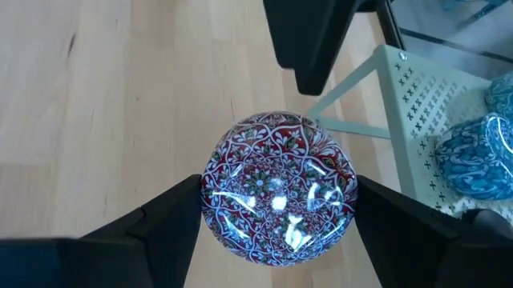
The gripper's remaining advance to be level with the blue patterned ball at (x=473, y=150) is 71 mm.
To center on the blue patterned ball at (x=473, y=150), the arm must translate right.
